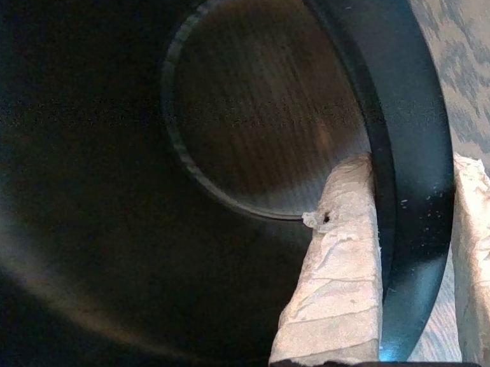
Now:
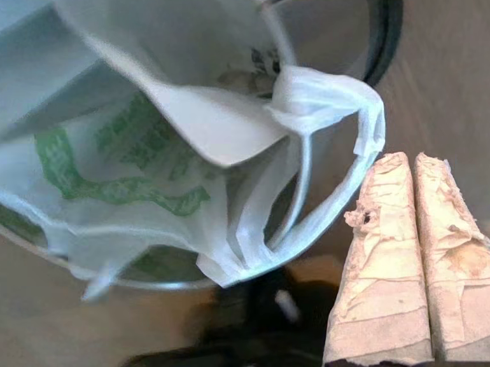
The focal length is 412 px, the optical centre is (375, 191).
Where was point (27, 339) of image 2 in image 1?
out of view
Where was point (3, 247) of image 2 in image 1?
out of view
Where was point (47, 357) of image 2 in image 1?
out of view
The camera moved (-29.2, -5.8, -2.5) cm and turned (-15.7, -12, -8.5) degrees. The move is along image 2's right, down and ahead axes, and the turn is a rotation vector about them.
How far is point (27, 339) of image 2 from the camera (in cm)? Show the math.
Match in image 1: out of view, so can't triangulate
Depth by eye ≈ 79.2 cm
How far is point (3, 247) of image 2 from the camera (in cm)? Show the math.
Match in image 1: out of view, so can't triangulate
Depth by eye ≈ 66.3 cm
